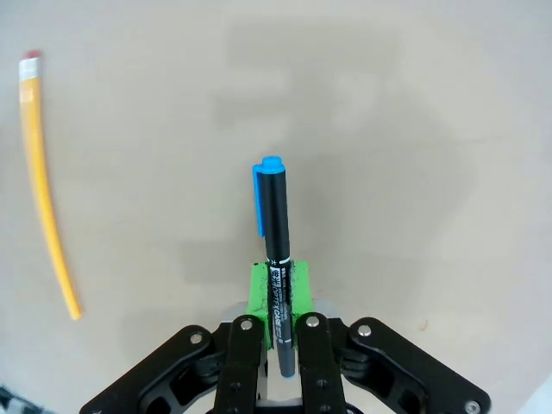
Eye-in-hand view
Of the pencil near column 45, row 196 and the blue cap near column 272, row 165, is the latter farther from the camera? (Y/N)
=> N
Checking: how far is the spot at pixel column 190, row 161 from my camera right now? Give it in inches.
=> roughly 5.8 in
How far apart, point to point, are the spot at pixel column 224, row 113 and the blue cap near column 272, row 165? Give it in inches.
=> roughly 1.9 in
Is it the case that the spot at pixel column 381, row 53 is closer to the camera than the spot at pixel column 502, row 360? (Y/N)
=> Y
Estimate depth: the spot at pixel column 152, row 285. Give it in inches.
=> roughly 7.1 in
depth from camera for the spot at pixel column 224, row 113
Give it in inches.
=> roughly 5.5 in
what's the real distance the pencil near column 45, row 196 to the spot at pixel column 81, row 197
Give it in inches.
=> roughly 1.1 in
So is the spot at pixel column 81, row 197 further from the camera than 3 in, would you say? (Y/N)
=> Y
